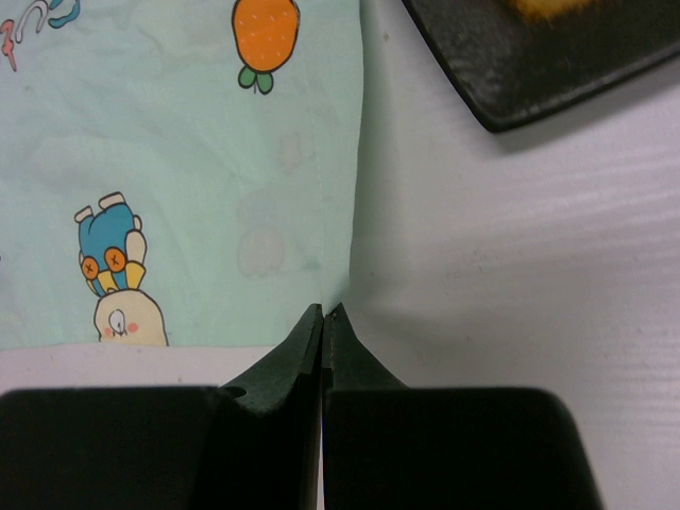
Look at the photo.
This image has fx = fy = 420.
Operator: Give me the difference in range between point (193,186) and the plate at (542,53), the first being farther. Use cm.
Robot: 9.1 centimeters
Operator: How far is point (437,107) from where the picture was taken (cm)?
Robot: 14.5 centimeters
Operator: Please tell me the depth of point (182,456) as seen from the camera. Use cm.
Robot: 3.0 centimeters
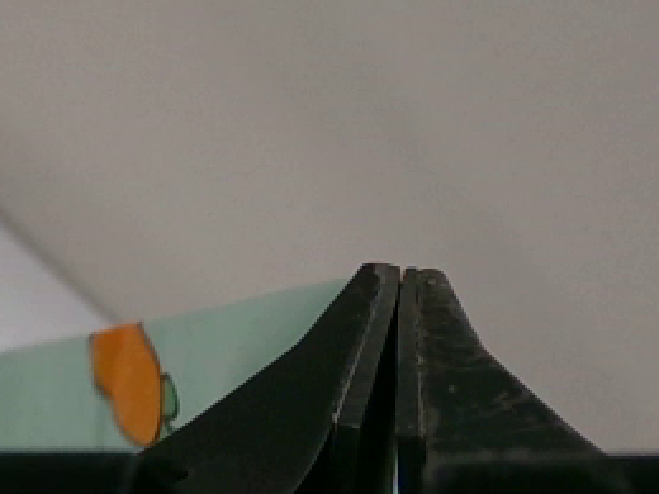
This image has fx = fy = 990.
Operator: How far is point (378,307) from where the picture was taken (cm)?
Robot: 12.2 centimeters
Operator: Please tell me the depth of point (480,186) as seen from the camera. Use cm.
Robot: 63.5 centimeters
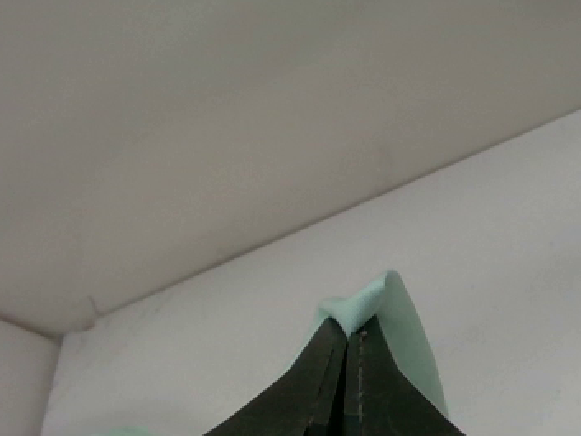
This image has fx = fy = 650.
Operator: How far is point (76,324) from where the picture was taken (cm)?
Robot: 100.3 centimeters
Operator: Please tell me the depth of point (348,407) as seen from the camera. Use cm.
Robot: 9.1 centimeters
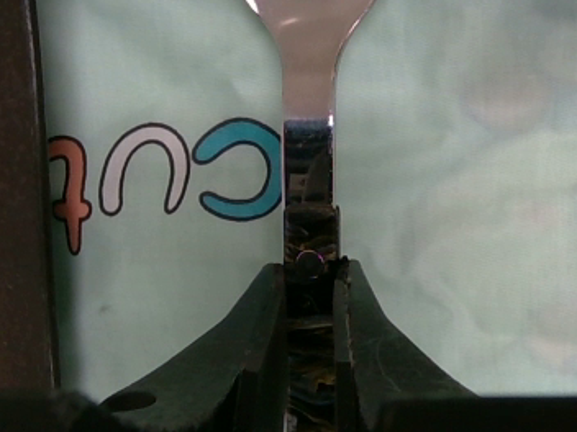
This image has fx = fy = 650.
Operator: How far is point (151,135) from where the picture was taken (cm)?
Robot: 16.3 centimeters
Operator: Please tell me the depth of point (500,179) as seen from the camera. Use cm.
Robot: 15.3 centimeters
